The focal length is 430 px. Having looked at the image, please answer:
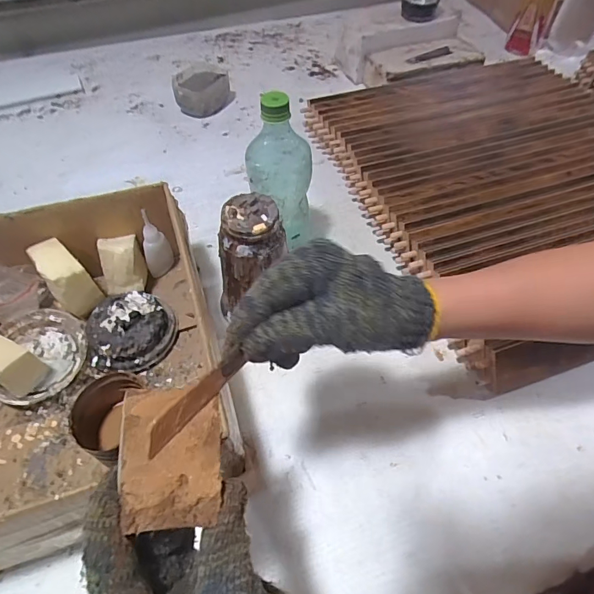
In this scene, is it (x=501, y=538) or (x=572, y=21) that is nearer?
(x=501, y=538)

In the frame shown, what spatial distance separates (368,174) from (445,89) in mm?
276

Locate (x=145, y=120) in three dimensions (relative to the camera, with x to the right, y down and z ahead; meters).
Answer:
(-0.283, -0.329, 0.795)

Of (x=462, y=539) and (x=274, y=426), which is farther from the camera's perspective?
(x=274, y=426)

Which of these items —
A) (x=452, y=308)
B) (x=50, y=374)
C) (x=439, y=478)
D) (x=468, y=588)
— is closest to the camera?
(x=452, y=308)

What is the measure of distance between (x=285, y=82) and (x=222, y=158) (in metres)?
0.296

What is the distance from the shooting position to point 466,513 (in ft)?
1.293

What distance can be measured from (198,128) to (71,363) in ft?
1.593

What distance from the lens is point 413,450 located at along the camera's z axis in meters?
0.426

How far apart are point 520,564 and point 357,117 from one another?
617 millimetres

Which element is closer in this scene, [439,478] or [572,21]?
[439,478]

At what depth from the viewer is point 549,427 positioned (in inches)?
17.42

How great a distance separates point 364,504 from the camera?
399mm

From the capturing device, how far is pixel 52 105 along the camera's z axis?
830mm

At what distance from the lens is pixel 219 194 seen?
0.670 m

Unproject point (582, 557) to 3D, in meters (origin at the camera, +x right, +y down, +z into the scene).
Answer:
(0.250, 0.228, 0.372)

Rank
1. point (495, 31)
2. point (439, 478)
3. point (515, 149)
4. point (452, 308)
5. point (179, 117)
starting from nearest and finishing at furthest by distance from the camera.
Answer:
point (452, 308) < point (439, 478) < point (515, 149) < point (179, 117) < point (495, 31)

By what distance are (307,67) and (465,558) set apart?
2.955 ft

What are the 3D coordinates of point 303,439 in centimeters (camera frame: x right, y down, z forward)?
(0.6, 14.5, 43.5)

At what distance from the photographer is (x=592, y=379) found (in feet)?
1.542

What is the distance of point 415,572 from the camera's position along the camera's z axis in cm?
36.6

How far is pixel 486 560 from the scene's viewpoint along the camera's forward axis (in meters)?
0.370

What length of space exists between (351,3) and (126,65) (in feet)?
1.975
